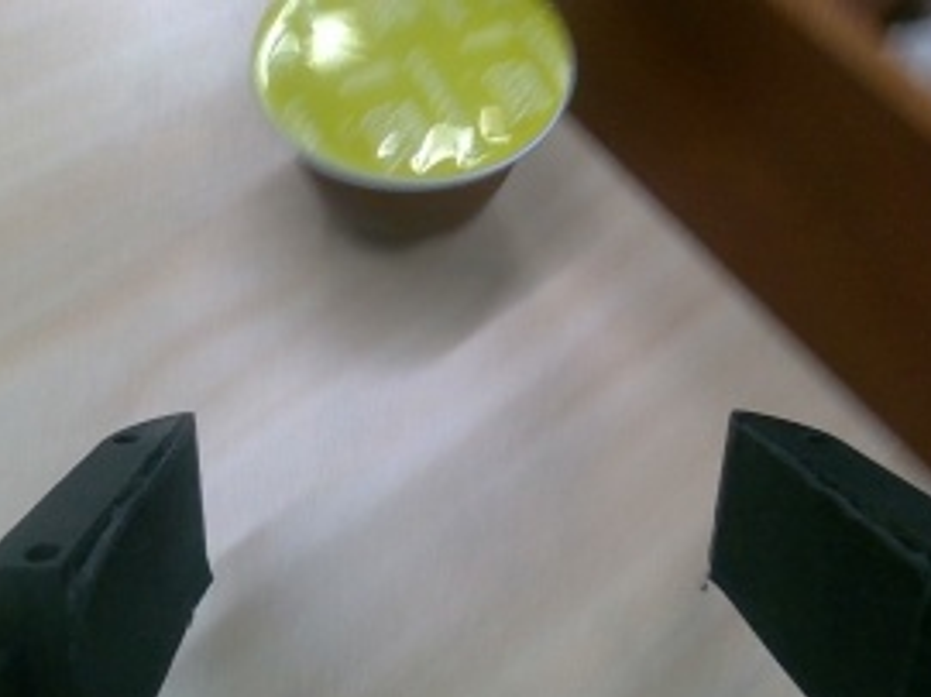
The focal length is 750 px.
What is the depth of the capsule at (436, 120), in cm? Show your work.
Physical size ≈ 4.8 cm
Edges: (269, 120), (558, 120)
Apparent size = 558 - 269 = 289 px
Depth = focal length * physical size / apparent size = 750 * 4.8 / 289 = 12.5 cm
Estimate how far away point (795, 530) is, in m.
0.078
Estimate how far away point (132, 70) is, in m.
0.166
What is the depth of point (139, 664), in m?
0.075
